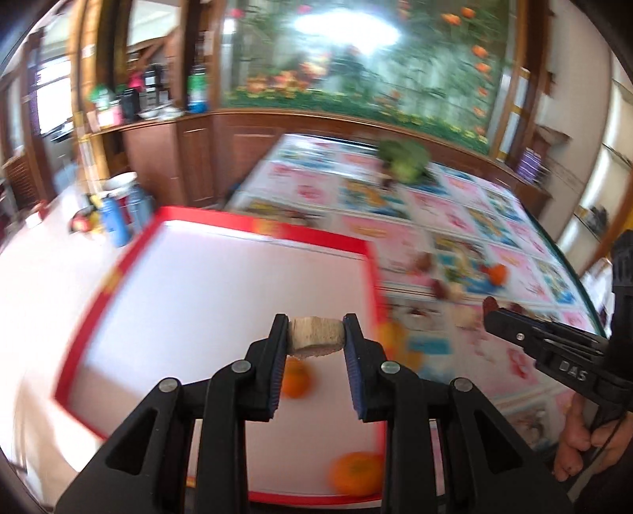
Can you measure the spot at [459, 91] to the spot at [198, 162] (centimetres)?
166.7
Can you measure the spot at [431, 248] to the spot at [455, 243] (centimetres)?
6.3
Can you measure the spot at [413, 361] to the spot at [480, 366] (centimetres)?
8.5
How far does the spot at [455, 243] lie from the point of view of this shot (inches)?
13.9
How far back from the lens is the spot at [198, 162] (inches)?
50.1
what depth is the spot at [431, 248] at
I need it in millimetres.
335
